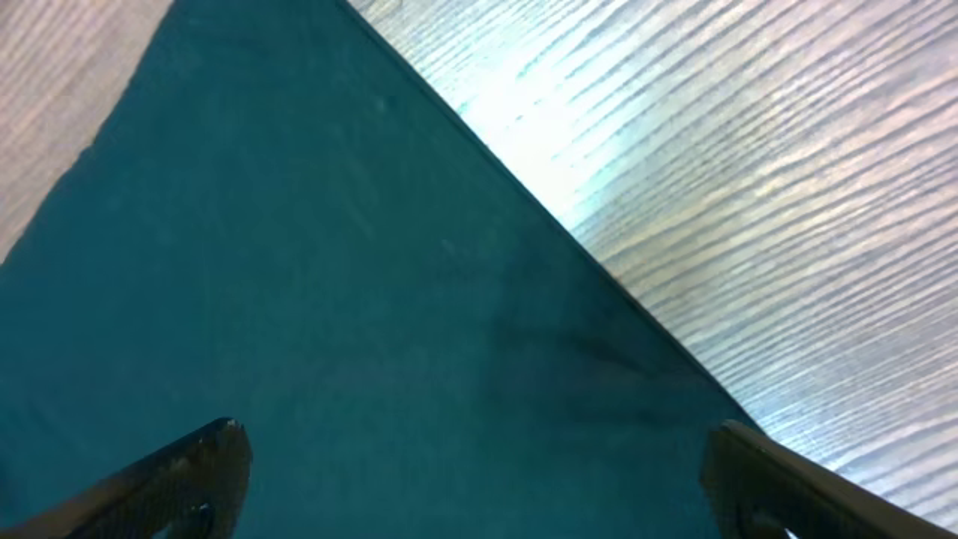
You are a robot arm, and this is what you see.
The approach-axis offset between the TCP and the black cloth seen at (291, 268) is 22 cm.
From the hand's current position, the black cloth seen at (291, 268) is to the left.
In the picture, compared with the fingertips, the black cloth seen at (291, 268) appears higher.
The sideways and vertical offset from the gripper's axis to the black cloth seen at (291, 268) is 12 cm to the left and 6 cm down.
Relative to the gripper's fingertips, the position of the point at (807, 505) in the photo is lower.
